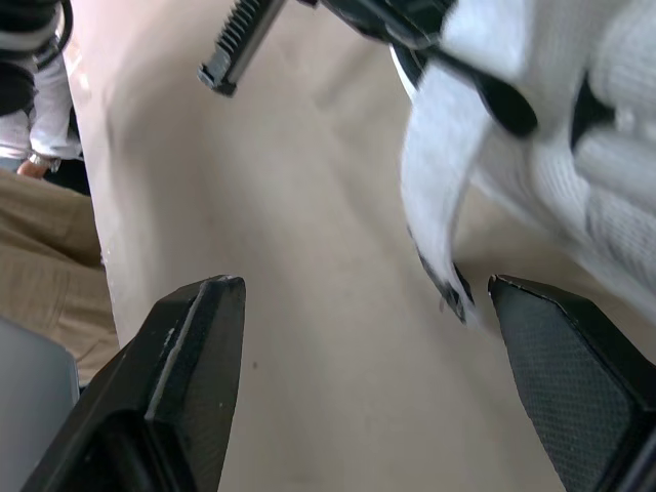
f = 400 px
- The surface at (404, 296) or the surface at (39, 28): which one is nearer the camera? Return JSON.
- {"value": "surface at (404, 296)"}
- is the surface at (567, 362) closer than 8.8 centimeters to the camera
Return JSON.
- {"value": true}
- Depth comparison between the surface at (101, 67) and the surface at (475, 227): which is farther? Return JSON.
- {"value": "surface at (101, 67)"}
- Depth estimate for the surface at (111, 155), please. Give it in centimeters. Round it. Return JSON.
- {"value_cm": 27}
